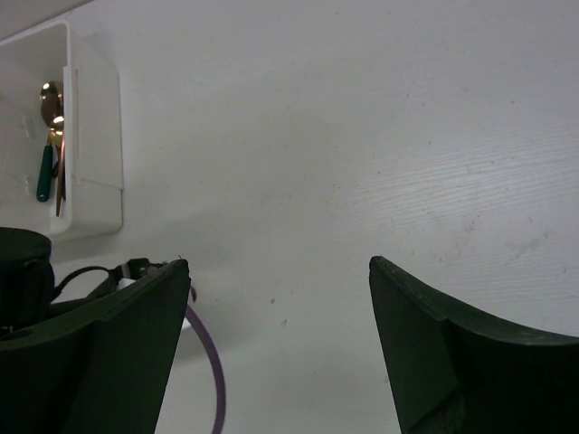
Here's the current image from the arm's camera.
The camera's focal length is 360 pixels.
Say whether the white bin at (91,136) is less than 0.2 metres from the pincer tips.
no
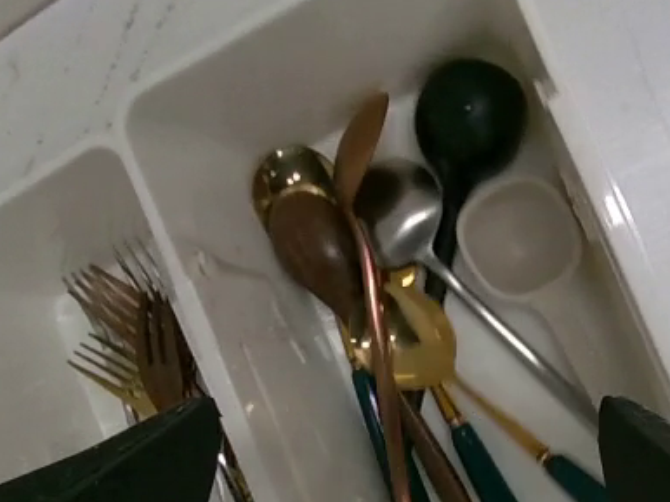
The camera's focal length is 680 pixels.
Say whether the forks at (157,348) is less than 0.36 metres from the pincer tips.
yes
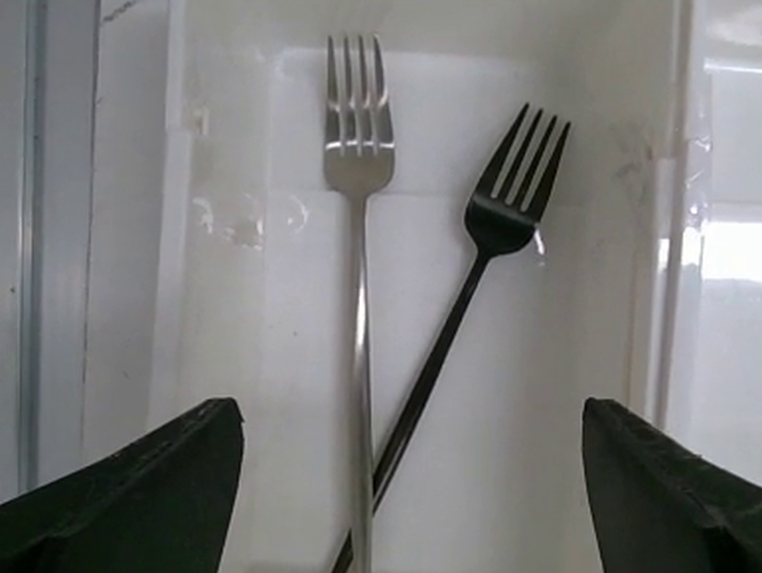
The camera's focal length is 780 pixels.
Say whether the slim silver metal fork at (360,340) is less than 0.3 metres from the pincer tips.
yes
